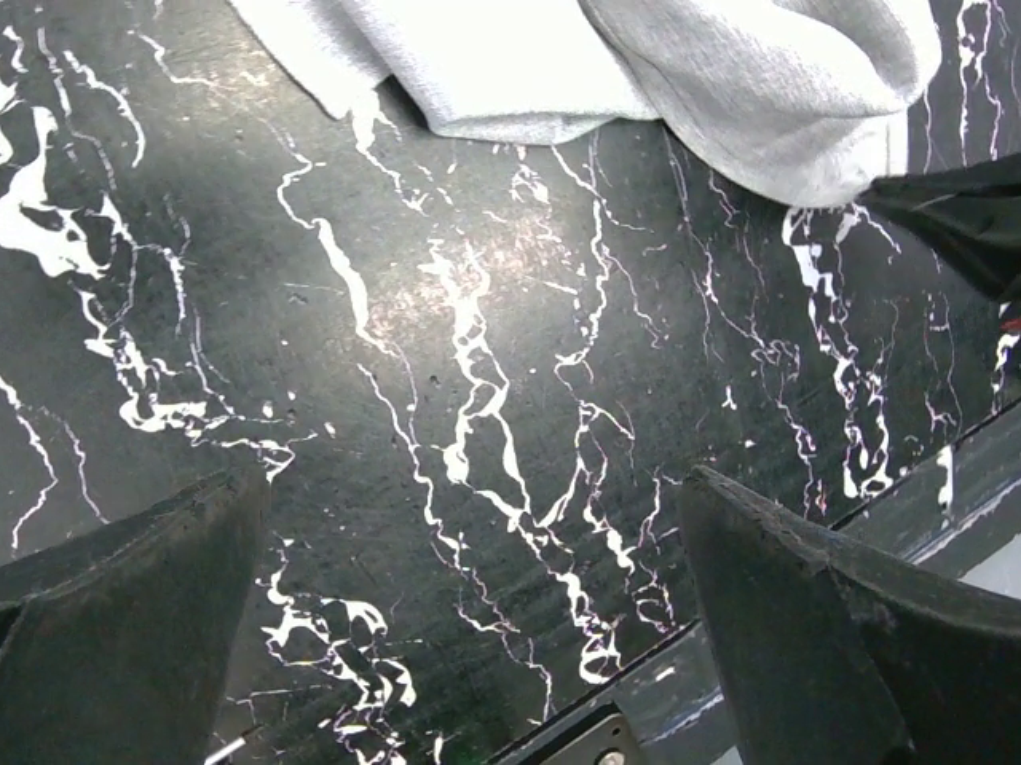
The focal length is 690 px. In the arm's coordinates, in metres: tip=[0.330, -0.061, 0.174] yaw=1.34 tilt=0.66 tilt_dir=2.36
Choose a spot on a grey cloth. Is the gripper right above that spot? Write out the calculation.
Grey cloth: pixel (784, 80)
Where the gripper would land: (332, 318)
Offset right in the picture ≈ 0.166 m
Offset up in the picture ≈ 0.093 m
Picture right, in the arm's axes = (cos(yaw), sin(yaw)) = (cos(1.34), sin(1.34)) = (0.229, 0.973)
Picture up, in the arm's axes = (-sin(yaw), cos(yaw)) = (-0.973, 0.229)
Move = offset right · picture right + offset up · picture up = 0.166 · (0.229, 0.973) + 0.093 · (-0.973, 0.229) = (-0.052, 0.183) m
Target = tip + move = (0.330, -0.061) + (-0.052, 0.183) = (0.278, 0.122) m
Length of the move = √((-0.052)² + 0.183²) = 0.190 m
Lined up (within 0.02 m)? 0.190 ≥ 0.02, so no
